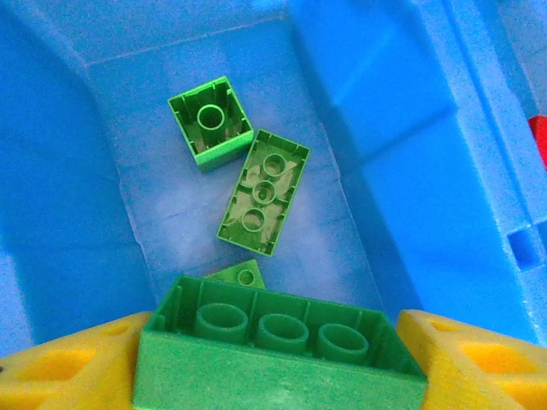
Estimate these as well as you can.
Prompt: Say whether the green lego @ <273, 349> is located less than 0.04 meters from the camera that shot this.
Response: no

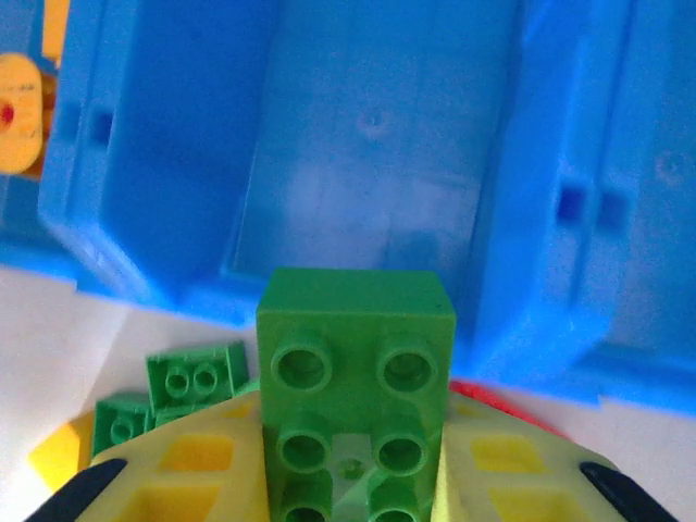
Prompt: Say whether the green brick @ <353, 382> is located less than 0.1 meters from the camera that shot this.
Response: yes

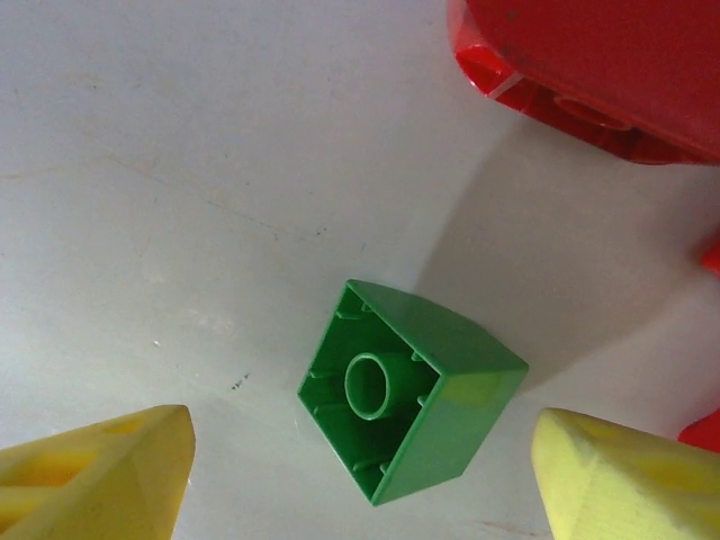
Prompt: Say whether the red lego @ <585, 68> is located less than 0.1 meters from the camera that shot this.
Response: yes

